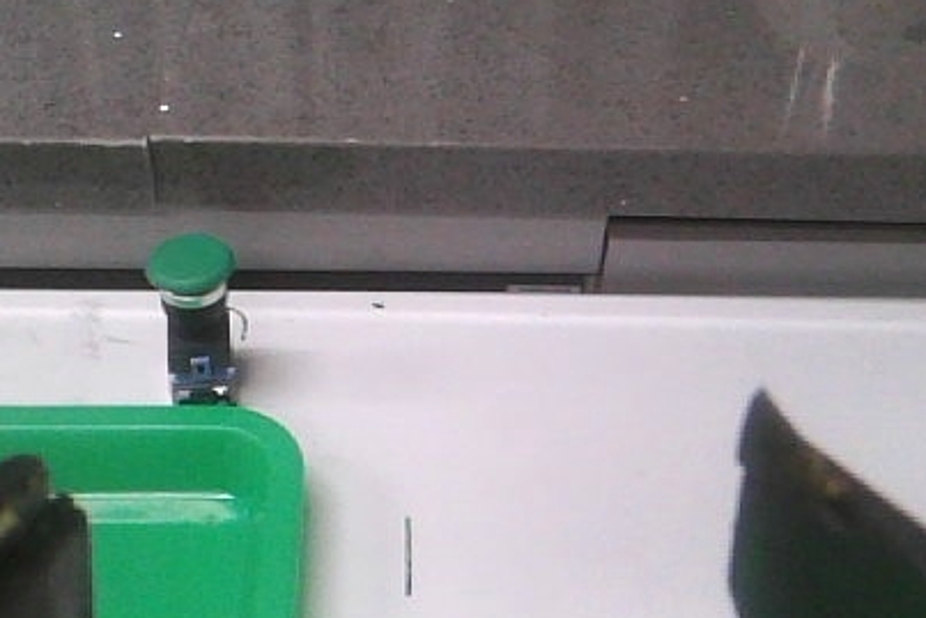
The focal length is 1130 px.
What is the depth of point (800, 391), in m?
0.536
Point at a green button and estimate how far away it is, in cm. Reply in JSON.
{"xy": [189, 263], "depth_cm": 49.2}
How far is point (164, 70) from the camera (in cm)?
59.6
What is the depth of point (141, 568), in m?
0.448
